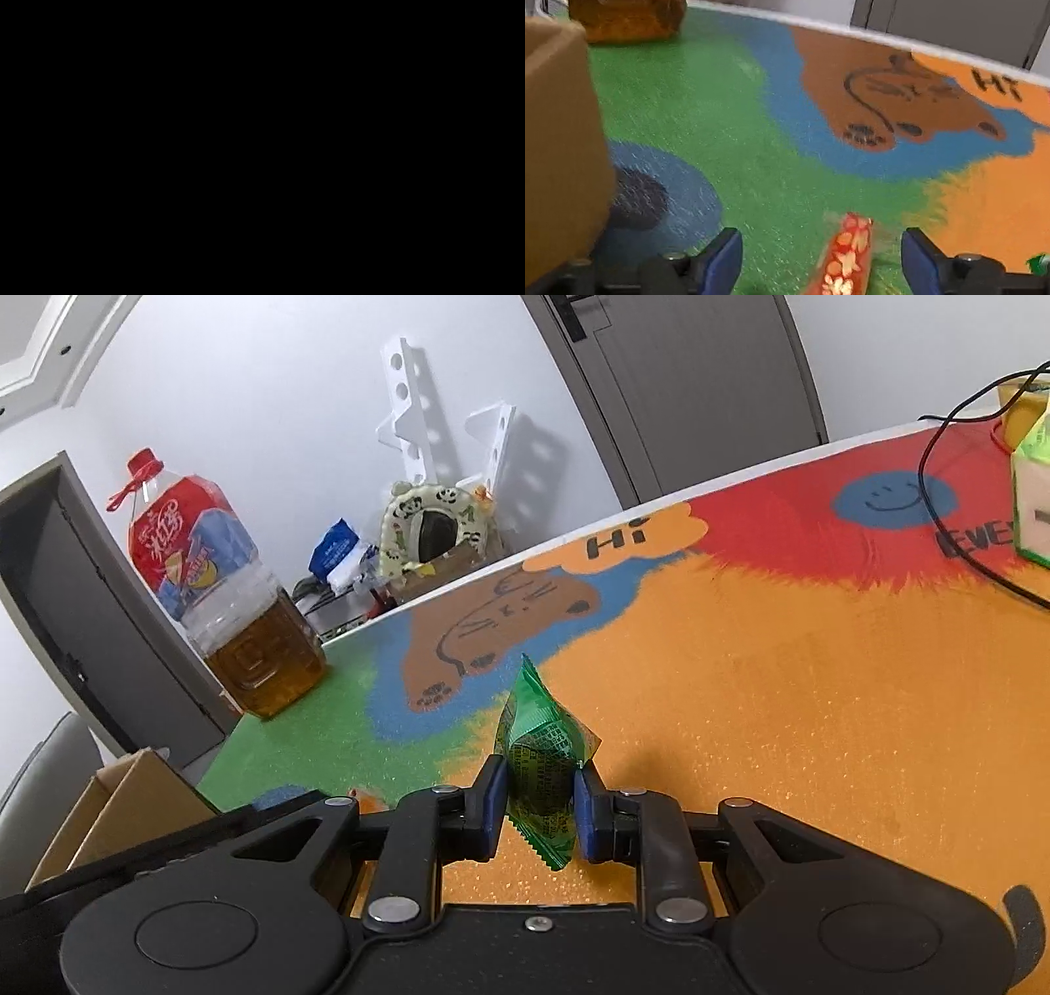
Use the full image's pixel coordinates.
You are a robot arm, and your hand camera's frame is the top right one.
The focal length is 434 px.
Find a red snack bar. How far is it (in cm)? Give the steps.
Position in the image: (848, 270)
Opposite edges: (822, 261), (867, 283)
Span in pixels = sqrt((867 - 822)^2 + (283 - 261)^2) = 50 px
Physical span: about 1.9 cm
Depth = focal length * physical span / span in pixels = 434 * 1.9 / 50 = 16.5 cm
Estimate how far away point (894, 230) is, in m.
0.218
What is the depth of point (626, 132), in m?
0.239
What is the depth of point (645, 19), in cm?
31.7
